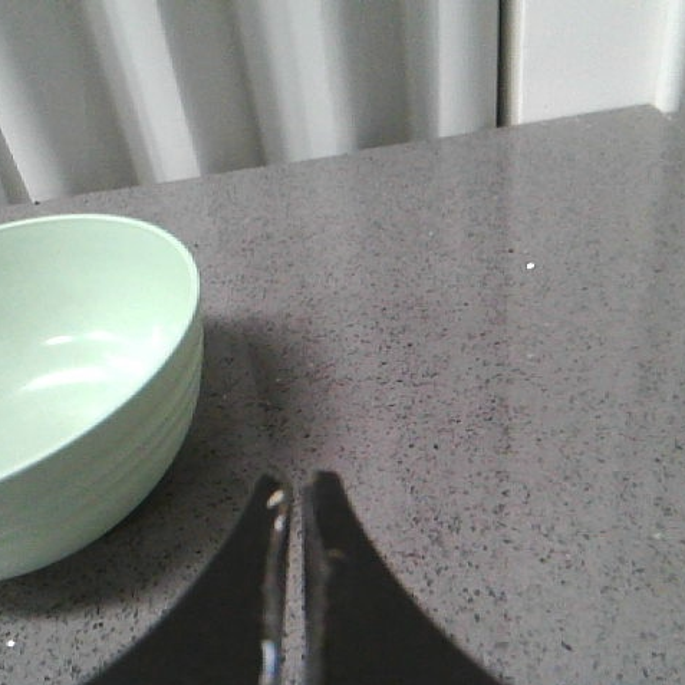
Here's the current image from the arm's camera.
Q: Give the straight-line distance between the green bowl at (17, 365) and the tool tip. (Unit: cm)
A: Roughly 31.1 cm.
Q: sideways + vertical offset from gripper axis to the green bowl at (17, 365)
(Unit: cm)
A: Left by 14.9 cm; down by 8.4 cm.
